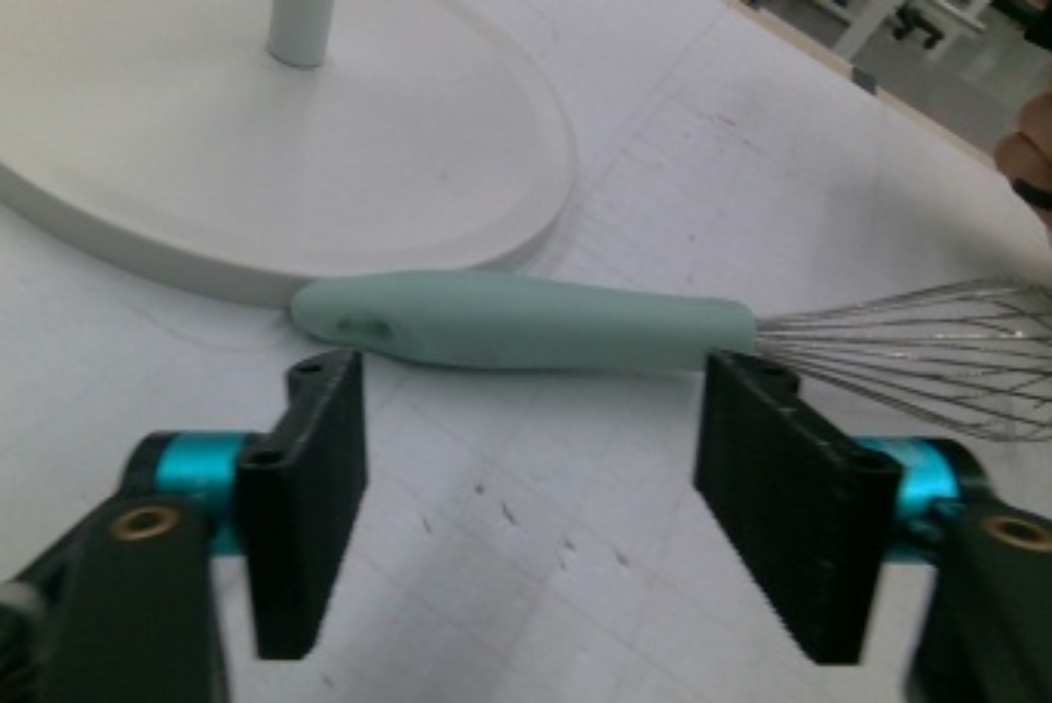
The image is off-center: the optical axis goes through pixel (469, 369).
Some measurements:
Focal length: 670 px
### Can you work out the 3D position of the whisk relative to the camera? Please use x forward, y left, z up and give the numbers in mm.
(291, -224, 6)

### Could you estimate the x, y, z coordinates of the mint-green handle relative to the camera? I'd like them in mm, and the axes are x forward, y left, z up.
(166, 4, 13)

